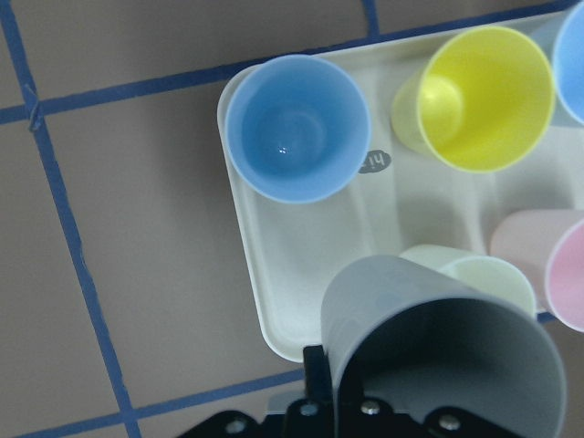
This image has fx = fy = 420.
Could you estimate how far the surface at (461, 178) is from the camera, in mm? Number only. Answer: 312
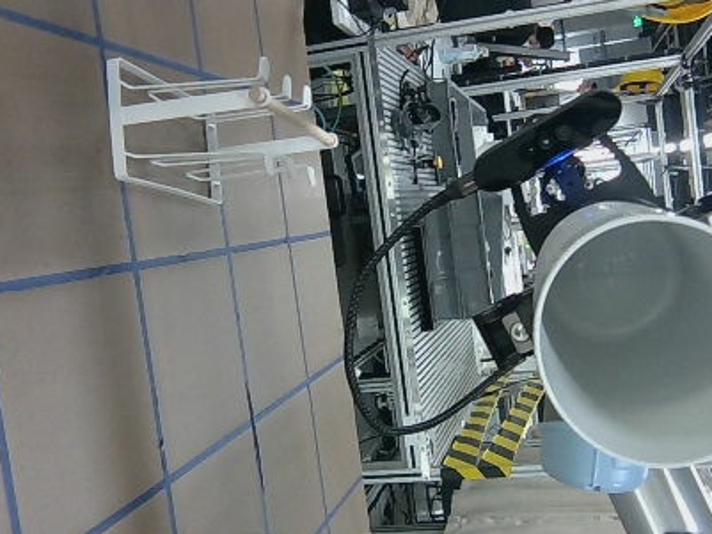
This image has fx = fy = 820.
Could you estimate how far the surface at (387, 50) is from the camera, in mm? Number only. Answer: 2213
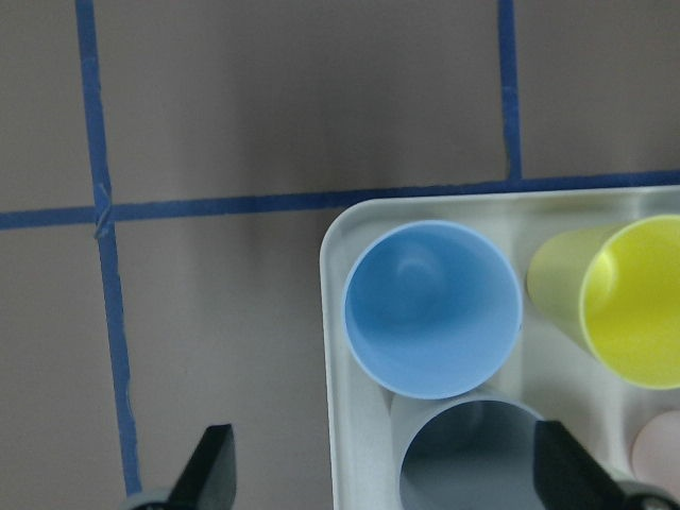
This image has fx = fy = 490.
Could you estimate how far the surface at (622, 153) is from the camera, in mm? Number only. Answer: 289
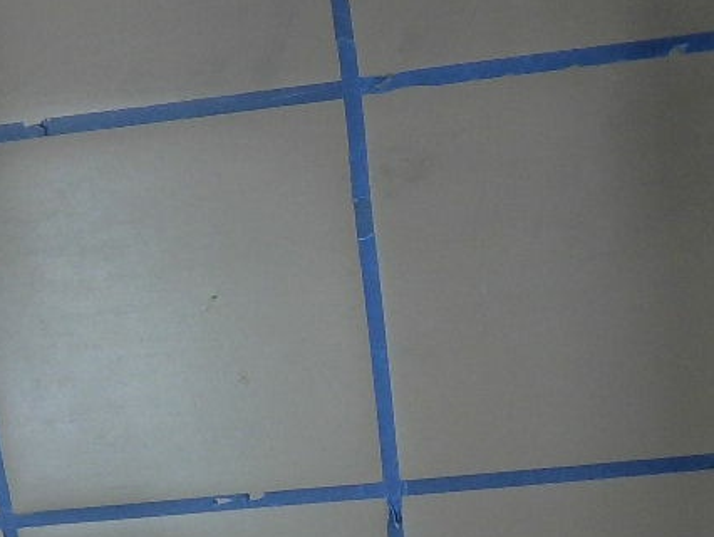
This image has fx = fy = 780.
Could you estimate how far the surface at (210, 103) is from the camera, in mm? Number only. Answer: 441
